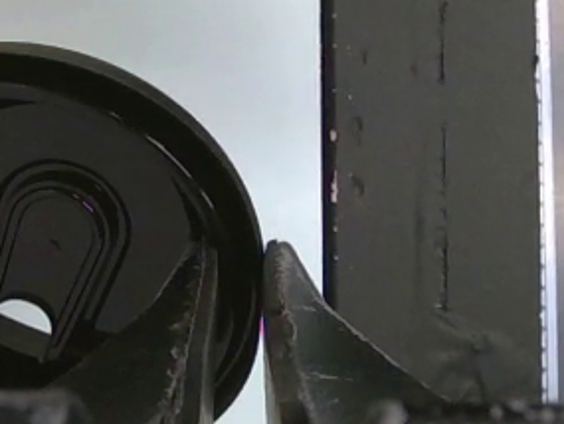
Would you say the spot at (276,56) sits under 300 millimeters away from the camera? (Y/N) N
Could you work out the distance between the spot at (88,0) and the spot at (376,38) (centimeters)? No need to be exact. Around 14 centimeters.
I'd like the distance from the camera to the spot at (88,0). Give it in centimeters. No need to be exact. 34 centimeters or so.
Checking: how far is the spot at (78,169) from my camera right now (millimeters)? Somewhere near 156 millimeters.
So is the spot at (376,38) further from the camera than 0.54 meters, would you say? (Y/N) N
